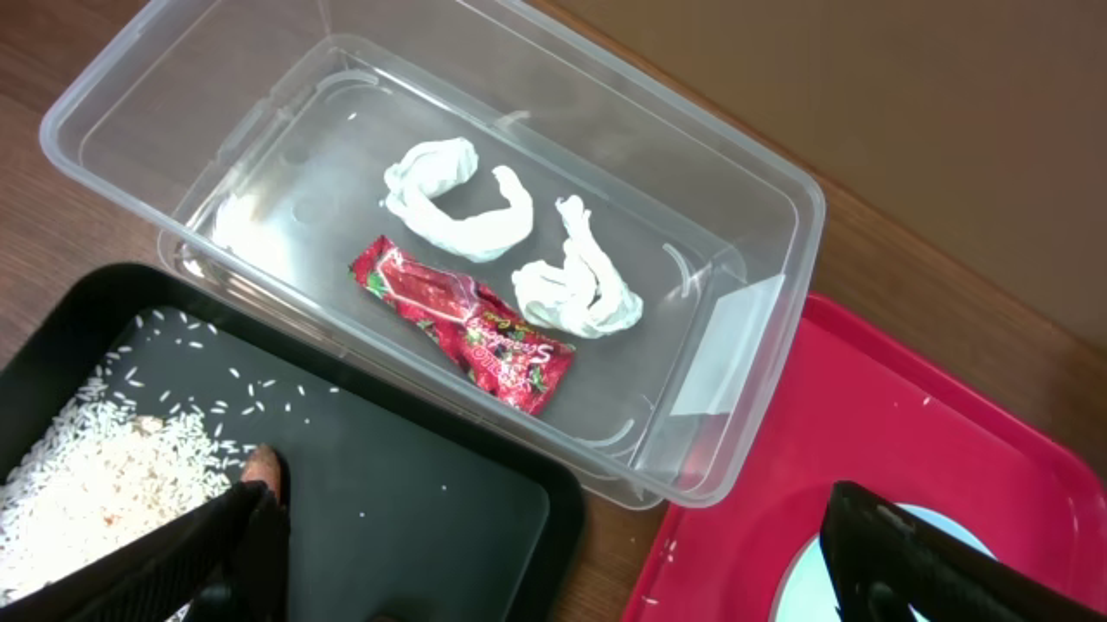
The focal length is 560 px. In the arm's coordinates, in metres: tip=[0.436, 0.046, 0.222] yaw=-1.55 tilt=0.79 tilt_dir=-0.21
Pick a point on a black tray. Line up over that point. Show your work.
Black tray: pixel (436, 510)
Going straight down, the gripper lands at: (457, 497)
Error right in the image ~ -0.011 m
Error up in the image ~ -0.008 m
Image right, in the arm's axes = (cos(yaw), sin(yaw)) = (cos(-1.55), sin(-1.55)) = (0.021, -1.000)
Image up, in the arm's axes = (-sin(yaw), cos(yaw)) = (1.000, 0.021)
Move = error right * image right + error up * image up = -0.011 * (0.021, -1.000) + (-0.008) * (1.000, 0.021) = (-0.008, 0.011) m
Goal = tip + move = (0.436, 0.046) + (-0.008, 0.011) = (0.428, 0.057) m
Distance to move = sqrt((-0.008)**2 + 0.011**2) = 0.014 m
Lined up before moving (within 0.02 m)? 0.014 < 0.02, so yes
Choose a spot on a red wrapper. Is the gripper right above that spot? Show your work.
Red wrapper: pixel (509, 356)
Going straight down, the gripper lands at: (457, 497)
Error right in the image ~ 0.024 m
Error up in the image ~ 0.077 m
Image right, in the arm's axes = (cos(yaw), sin(yaw)) = (cos(-1.55), sin(-1.55)) = (0.021, -1.000)
Image up, in the arm's axes = (-sin(yaw), cos(yaw)) = (1.000, 0.021)
Move = error right * image right + error up * image up = 0.024 * (0.021, -1.000) + 0.077 * (1.000, 0.021) = (0.078, -0.022) m
Goal = tip + move = (0.436, 0.046) + (0.078, -0.022) = (0.514, 0.024) m
Distance to move = sqrt(0.078**2 + (-0.022)**2) = 0.081 m
Lined up (within 0.02 m)? 0.081 >= 0.02, so no
